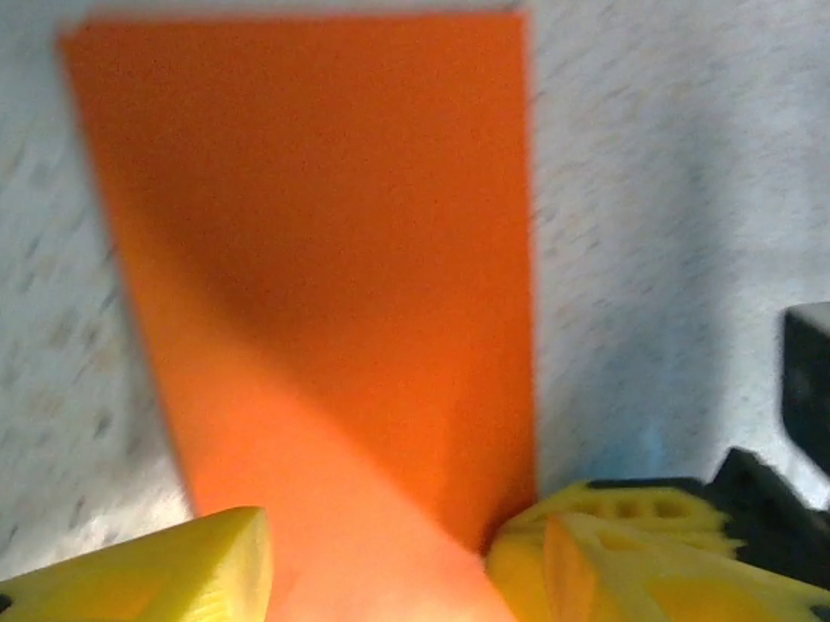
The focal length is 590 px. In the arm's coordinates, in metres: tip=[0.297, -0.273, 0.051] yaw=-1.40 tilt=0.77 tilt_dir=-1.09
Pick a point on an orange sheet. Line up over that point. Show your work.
Orange sheet: at (313, 178)
Spot straight below the gripper: (282, 457)
Offset right in the picture ≈ 0.009 m
Offset up in the picture ≈ 0.055 m
Picture right, in the arm's axes = (cos(yaw), sin(yaw)) = (cos(-1.40), sin(-1.40)) = (0.170, -0.985)
Picture up, in the arm's axes = (-sin(yaw), cos(yaw)) = (0.985, 0.170)
Move = offset right × picture right + offset up × picture up = 0.009 × (0.170, -0.985) + 0.055 × (0.985, 0.170) = (0.056, 0.000) m
New position = tip + move = (0.297, -0.273) + (0.056, 0.000) = (0.353, -0.273) m
Distance to move = √(0.056² + 0.000²) = 0.056 m
Lined up before the move (within 0.02 m)? 0.056 ≥ 0.02, so no
